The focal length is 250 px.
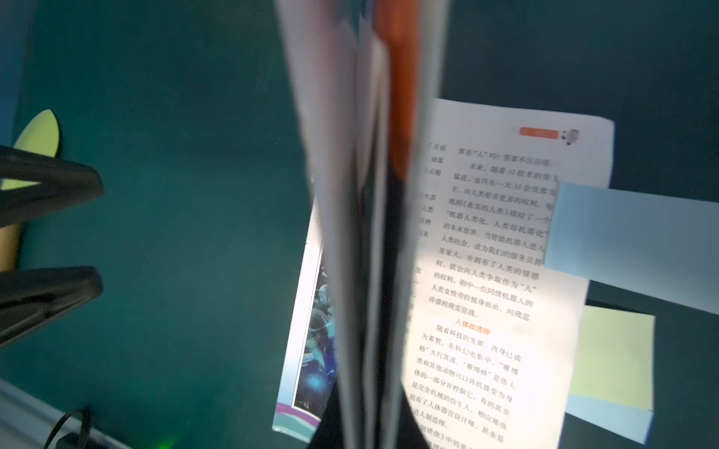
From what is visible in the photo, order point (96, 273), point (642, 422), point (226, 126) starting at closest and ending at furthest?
1. point (96, 273)
2. point (642, 422)
3. point (226, 126)

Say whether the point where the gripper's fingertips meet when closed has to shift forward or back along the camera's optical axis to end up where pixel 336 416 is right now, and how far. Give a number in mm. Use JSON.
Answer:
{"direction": "back", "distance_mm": 34}

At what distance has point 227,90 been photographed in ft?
0.761

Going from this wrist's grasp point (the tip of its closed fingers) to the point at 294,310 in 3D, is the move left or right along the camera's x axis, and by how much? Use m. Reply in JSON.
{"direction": "left", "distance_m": 0.057}

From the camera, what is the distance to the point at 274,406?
0.685 ft

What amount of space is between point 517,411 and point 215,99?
0.333 m

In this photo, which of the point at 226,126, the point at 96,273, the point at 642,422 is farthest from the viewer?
the point at 226,126

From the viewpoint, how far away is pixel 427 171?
0.184 meters

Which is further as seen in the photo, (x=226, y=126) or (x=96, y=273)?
(x=226, y=126)

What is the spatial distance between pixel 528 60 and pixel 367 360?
0.206m

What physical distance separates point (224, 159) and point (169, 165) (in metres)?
0.064

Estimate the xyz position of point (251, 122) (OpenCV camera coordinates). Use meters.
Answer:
(-0.095, -0.078, 0.224)

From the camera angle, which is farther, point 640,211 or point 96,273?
point 640,211

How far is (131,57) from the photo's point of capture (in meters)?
0.264

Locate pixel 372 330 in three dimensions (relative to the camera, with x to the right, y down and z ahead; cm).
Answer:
(0.4, 3.1, 7.4)

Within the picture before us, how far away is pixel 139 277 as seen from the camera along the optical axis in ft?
0.811

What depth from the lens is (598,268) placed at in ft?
0.519

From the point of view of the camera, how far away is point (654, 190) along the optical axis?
0.506 ft

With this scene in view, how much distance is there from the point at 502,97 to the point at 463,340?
160 millimetres

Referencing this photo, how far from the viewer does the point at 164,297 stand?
23.9 centimetres

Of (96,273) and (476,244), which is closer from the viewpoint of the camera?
(96,273)

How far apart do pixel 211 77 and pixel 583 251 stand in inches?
12.84

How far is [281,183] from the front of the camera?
21.5 cm

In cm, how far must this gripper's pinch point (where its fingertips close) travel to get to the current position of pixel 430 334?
10.2

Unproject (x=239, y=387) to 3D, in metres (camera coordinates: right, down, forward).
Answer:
(-0.102, 0.138, 0.217)

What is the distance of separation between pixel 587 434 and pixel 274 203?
10.32 inches

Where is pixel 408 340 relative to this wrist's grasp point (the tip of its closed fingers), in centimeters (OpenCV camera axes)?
(3.2, 3.4, 9.0)
